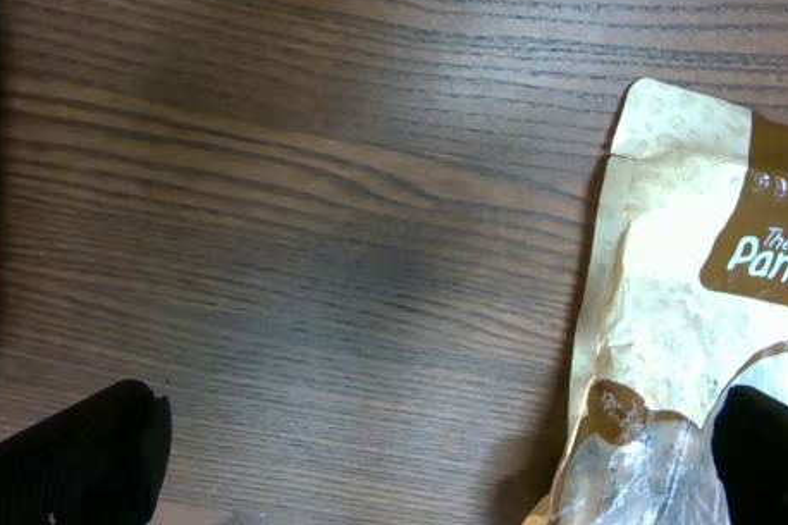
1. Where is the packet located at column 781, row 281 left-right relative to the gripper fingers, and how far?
Right by 126 mm
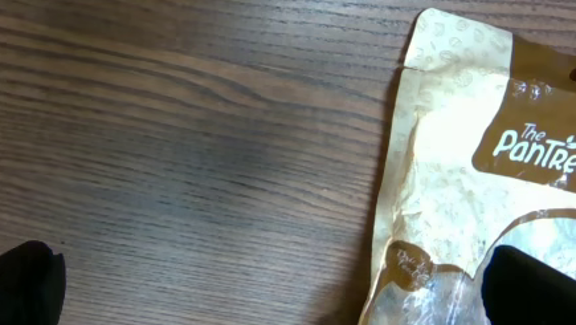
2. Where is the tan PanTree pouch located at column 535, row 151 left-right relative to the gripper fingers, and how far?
Right by 125 mm
